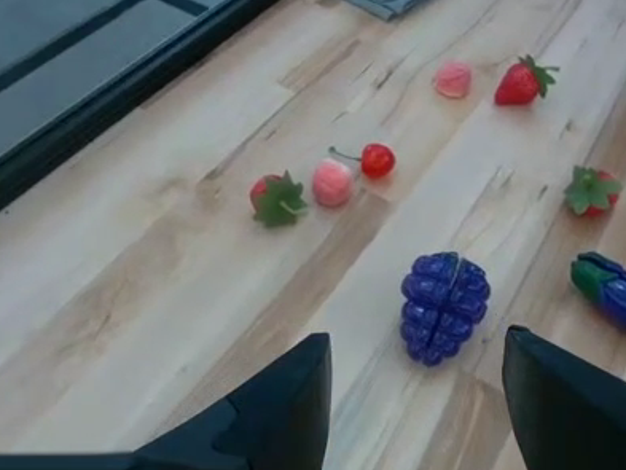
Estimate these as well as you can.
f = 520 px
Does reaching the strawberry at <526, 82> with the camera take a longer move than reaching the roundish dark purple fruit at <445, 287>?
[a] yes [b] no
a

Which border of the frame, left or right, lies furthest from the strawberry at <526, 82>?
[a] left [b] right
a

